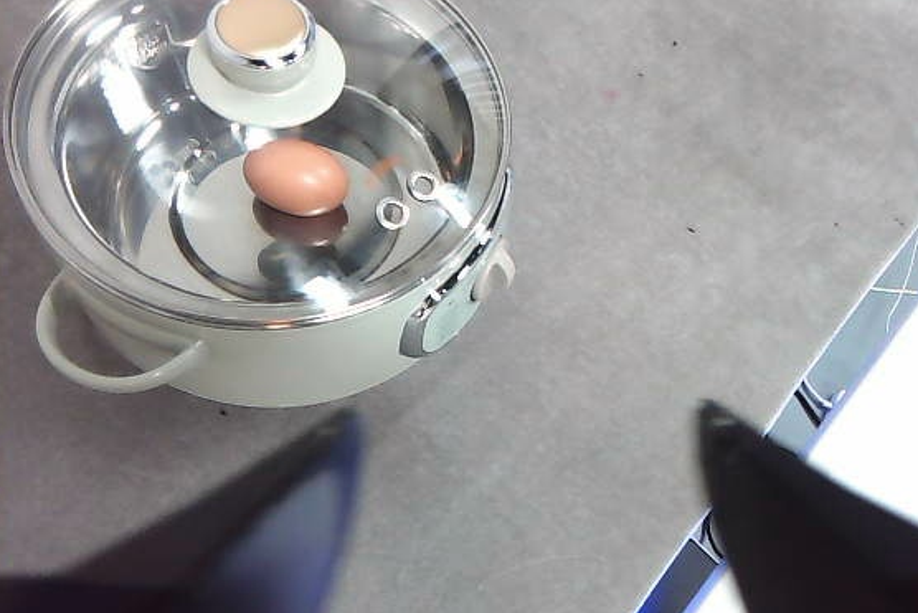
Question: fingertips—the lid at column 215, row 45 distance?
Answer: I'd put it at 27.1 centimetres.

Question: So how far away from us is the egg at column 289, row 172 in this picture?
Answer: Approximately 42.1 centimetres.

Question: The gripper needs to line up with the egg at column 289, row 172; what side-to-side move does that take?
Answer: 13.3 centimetres to the left, more or less.

